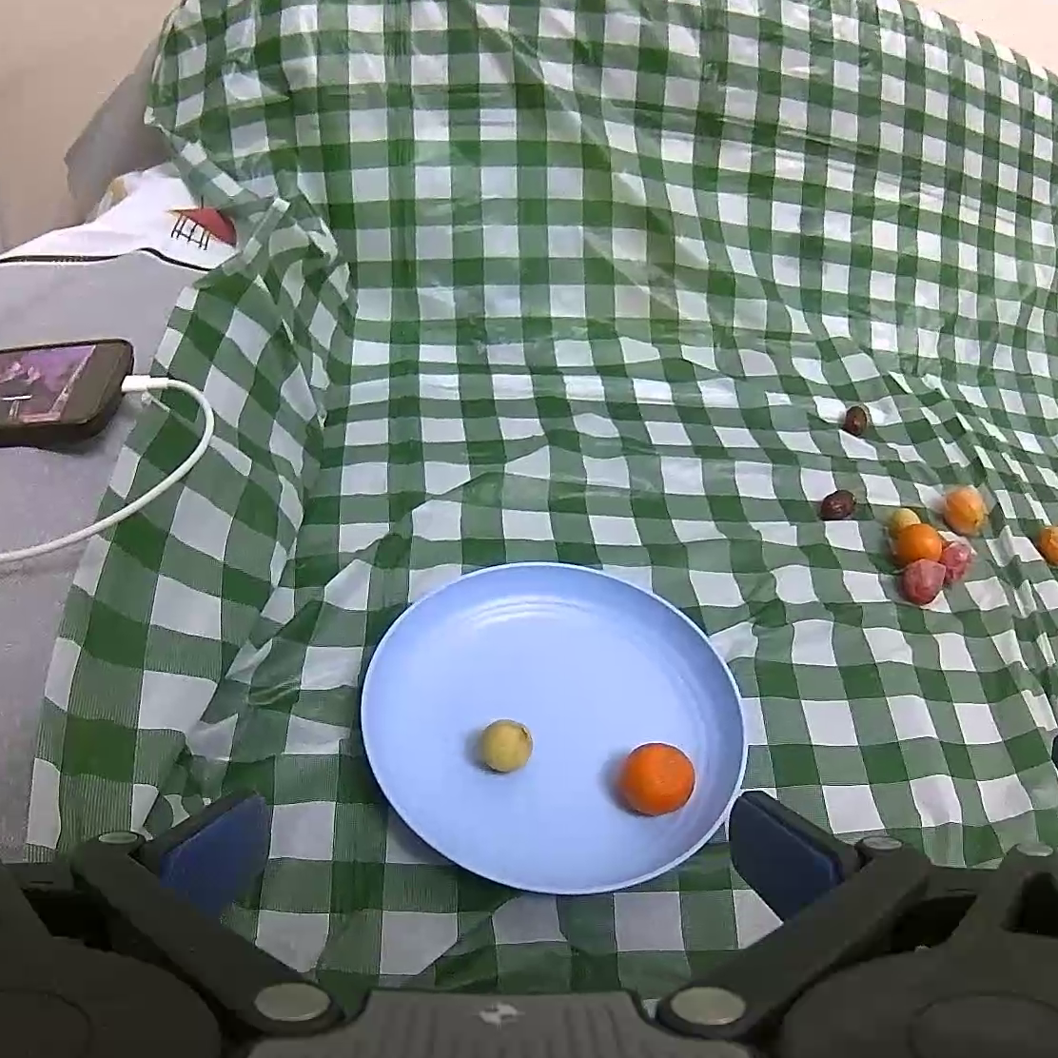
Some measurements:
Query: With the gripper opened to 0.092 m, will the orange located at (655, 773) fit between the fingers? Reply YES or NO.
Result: YES.
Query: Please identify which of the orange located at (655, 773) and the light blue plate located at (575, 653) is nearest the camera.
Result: It's the orange.
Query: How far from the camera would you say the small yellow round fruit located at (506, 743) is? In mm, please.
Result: Its depth is about 339 mm.
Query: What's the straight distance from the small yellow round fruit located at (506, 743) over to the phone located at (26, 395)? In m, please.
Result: Around 0.29 m.
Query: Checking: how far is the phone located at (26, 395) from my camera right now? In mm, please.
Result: 267 mm, roughly.
